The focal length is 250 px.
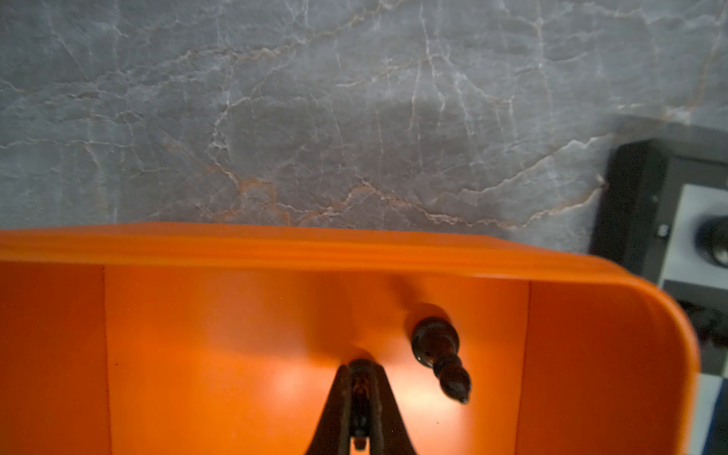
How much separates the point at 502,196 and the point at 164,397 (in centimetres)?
17.0

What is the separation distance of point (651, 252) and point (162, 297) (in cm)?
19.5

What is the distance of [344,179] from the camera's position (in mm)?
109

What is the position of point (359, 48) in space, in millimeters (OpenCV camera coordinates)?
(-1, -70, 104)

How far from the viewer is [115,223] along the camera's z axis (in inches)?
4.34

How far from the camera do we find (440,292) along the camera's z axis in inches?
4.27

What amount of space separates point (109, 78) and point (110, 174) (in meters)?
0.037

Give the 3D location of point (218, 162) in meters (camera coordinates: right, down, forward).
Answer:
(-0.061, -0.028, 0.109)

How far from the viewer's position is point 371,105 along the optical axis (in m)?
0.106

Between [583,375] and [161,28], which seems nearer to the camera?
[583,375]

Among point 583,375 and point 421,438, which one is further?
point 421,438

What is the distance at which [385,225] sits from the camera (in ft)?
0.362

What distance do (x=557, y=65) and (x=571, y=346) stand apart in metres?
0.101

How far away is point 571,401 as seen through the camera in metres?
0.084

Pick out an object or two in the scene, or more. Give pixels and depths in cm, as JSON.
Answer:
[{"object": "board", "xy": [634, 205], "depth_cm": 9.6}]

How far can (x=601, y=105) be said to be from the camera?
0.346 ft

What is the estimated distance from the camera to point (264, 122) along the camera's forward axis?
4.22 inches
